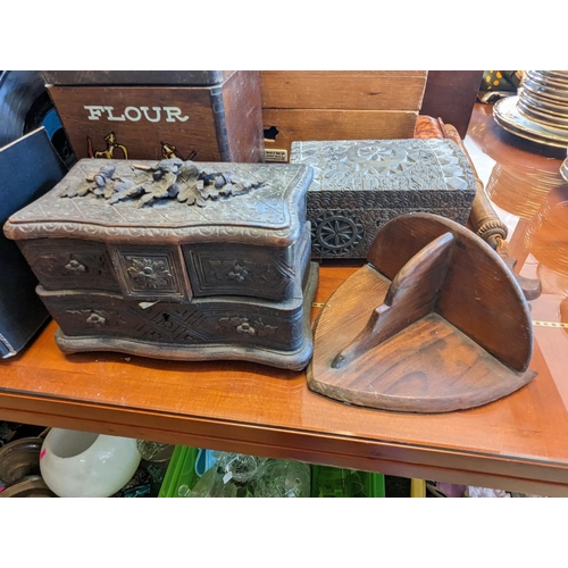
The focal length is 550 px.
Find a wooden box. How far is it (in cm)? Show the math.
Location: (161, 114)
Endpoints: (55, 105), (261, 120)
Apparent size = √((261 - 55)² + (120 - 105)²) = 207 px
Real size ≈ 22.5 cm
Distance = focal length × real size / apparent size = 550 × 22.5 / 207 = 59.8 cm
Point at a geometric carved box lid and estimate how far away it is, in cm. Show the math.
Location: (170, 202)
Endpoints: (9, 218), (305, 198)
Apparent size = √((305 - 9)² + (218 - 198)²) = 297 px
Real size ≈ 27.7 cm
Distance = focal length × real size / apparent size = 550 × 27.7 / 297 = 51.3 cm
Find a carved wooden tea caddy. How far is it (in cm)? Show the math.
Location: (175, 259)
Endpoints: (7, 234), (316, 275)
Apparent size = √((316 - 7)² + (275 - 234)²) = 312 px
Real size ≈ 29.7 cm
Distance = focal length × real size / apparent size = 550 × 29.7 / 312 = 52.4 cm
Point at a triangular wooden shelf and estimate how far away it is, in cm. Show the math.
Location: (424, 323)
Endpoints: (310, 364), (521, 293)
Apparent size = √((521 - 310)² + (364 - 293)²) = 223 px
Real size ≈ 22.1 cm
Distance = focal length × real size / apparent size = 550 × 22.1 / 223 = 54.5 cm
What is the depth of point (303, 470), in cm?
72.9
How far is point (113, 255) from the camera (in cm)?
50.2
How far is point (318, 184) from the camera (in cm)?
62.0
